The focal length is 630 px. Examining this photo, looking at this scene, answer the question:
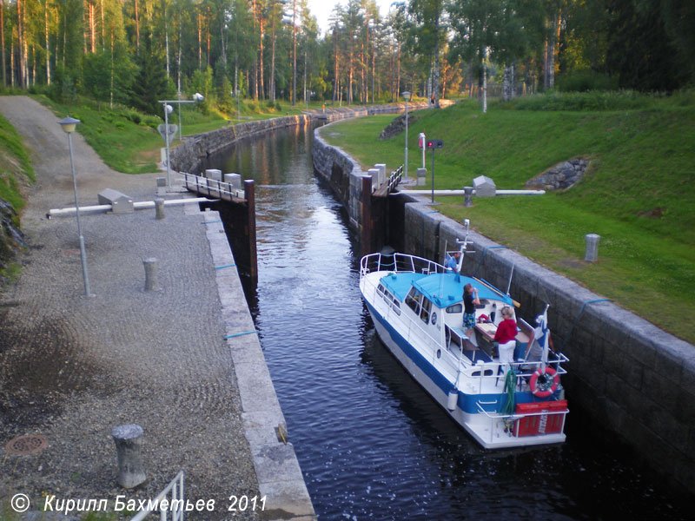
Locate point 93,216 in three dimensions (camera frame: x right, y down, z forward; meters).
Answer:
(-10.13, -1.75, 25.03)

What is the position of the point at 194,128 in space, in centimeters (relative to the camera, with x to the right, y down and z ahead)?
(-1541, -1323, 6309)

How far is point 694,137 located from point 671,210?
4.68 meters

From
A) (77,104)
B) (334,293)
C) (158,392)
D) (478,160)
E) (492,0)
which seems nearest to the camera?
(158,392)

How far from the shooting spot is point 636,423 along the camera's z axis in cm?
1233

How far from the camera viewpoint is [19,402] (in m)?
10.9

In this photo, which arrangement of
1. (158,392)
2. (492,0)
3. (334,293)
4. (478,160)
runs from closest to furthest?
(158,392), (334,293), (478,160), (492,0)

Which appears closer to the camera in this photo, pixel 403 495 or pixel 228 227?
pixel 403 495

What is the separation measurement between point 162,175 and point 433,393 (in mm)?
24609

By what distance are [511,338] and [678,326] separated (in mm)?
3274

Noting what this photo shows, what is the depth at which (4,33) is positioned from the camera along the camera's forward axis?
191 ft

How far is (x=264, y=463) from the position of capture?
9336mm

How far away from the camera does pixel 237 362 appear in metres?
12.5

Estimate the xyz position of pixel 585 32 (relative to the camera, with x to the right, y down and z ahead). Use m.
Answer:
(18.03, -17.25, 47.47)

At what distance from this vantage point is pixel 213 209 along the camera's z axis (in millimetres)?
27203

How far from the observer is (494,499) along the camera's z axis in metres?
11.7

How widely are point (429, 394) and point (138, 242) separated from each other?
1151 centimetres

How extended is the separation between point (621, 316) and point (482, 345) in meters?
3.01

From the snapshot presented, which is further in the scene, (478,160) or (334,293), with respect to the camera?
(478,160)

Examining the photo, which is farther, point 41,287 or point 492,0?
point 492,0

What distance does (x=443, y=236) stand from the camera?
21797 mm

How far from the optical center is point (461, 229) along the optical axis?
21062 mm

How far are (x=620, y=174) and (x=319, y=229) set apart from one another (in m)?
14.4
